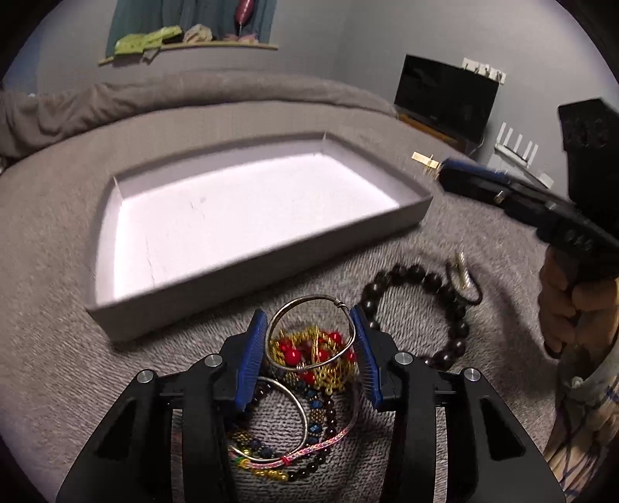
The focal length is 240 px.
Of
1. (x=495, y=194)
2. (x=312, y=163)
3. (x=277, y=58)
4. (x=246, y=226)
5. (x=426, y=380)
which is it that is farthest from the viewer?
(x=277, y=58)

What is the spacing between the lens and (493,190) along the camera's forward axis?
10.0cm

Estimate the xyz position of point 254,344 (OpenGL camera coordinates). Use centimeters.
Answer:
(-2.3, -3.6, -9.2)

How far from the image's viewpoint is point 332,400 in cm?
10.9

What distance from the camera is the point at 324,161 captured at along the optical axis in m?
0.307

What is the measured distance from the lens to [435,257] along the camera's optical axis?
0.200 metres

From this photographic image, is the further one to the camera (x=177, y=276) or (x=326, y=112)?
(x=326, y=112)

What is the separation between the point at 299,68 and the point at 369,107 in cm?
166.7

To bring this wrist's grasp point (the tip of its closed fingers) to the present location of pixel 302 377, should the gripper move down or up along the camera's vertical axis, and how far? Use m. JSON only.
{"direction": "down", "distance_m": 0.029}

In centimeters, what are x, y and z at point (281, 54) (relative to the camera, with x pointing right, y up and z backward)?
(-26.7, 191.6, -165.0)

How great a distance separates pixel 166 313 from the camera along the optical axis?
0.110 meters

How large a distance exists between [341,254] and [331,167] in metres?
0.168

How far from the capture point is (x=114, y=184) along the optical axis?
182 millimetres

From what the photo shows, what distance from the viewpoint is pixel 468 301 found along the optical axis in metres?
0.159

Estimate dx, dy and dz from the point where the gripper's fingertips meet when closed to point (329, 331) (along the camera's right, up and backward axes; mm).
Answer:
(12, -11, -11)

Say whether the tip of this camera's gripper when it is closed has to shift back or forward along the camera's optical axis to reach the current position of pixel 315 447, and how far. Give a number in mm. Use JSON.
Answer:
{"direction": "back", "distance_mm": 47}

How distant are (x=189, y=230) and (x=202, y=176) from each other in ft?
0.327

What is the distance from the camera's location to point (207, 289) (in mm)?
117

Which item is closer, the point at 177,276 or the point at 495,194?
the point at 495,194

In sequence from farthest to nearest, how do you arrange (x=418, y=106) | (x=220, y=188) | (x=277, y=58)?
(x=277, y=58)
(x=418, y=106)
(x=220, y=188)

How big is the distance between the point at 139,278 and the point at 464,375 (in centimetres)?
19.5

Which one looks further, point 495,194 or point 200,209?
point 200,209

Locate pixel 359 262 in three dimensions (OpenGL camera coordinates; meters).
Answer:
(0.038, -0.005, -0.181)

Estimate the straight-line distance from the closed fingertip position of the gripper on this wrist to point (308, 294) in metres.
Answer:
0.029

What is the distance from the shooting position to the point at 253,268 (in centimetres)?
12.7

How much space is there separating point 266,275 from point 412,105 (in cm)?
173.9

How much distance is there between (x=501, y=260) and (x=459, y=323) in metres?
0.157
